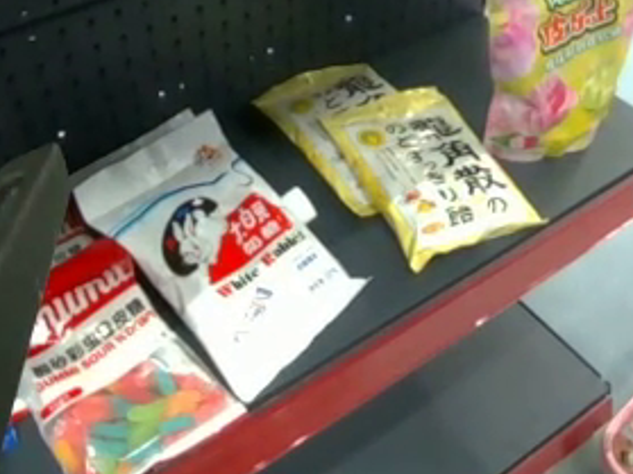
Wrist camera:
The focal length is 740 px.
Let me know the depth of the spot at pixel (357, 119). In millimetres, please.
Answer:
683 mm.
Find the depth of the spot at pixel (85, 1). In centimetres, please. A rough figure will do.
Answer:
57 cm.
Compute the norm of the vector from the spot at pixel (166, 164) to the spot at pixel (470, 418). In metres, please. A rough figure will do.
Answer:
0.52 m.
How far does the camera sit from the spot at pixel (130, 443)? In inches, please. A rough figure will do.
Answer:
19 in.
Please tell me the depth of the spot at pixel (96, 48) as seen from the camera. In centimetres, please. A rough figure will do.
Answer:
60 cm.
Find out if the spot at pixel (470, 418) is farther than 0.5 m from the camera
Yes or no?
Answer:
Yes.
